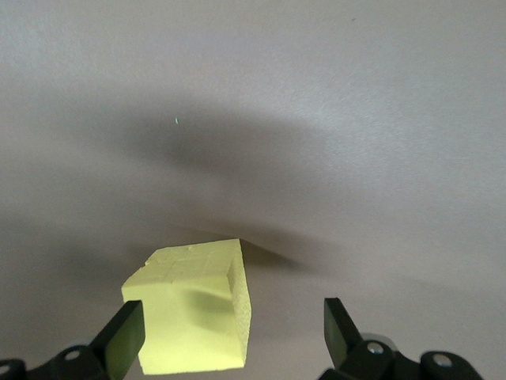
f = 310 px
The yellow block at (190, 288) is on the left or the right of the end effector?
left
